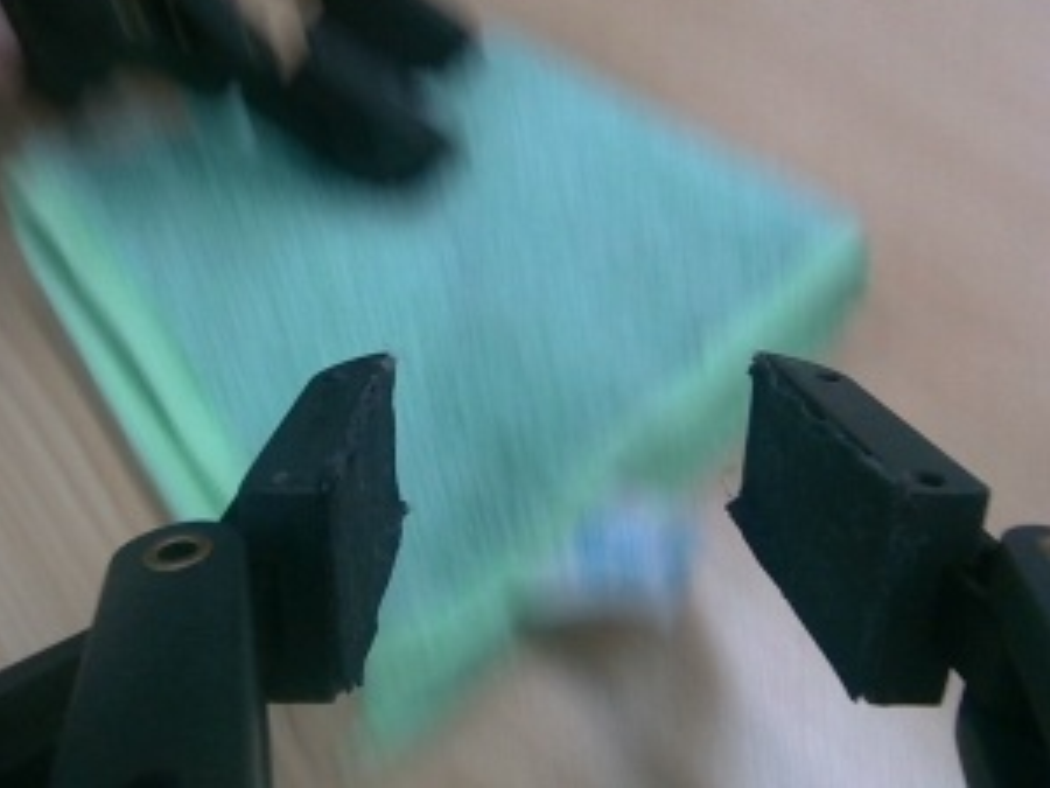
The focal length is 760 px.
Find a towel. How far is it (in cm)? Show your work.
Position in the image: (572, 278)
Edge pixels: (161, 497), (621, 93)
Size in pixels = √((621 - 161)² + (497 - 93)²) = 612 px
True size ≈ 12.9 cm
Distance = focal length · true size / size in pixels = 760 · 12.9 / 612 = 16.0 cm
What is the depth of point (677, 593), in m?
0.128
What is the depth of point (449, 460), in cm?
13.4
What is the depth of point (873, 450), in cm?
7.3
